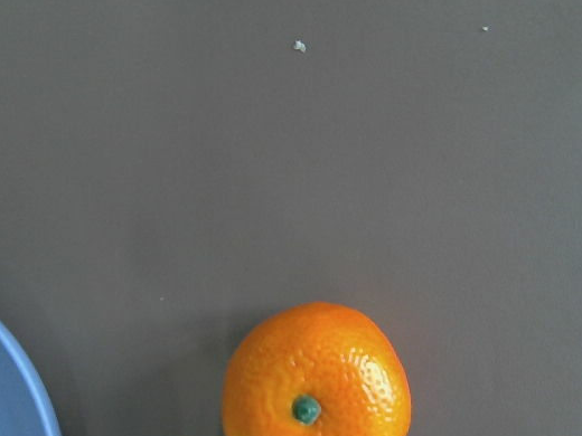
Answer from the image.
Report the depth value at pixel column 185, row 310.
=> Depth: 246mm.
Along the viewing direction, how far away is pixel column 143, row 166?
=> I'd say 256mm.
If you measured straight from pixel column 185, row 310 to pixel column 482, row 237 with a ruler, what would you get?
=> Just about 141mm.
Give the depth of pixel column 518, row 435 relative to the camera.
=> Roughly 216mm from the viewpoint.
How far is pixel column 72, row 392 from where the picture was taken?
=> The depth is 253mm.
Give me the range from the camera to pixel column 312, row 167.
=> Roughly 241mm from the viewpoint.
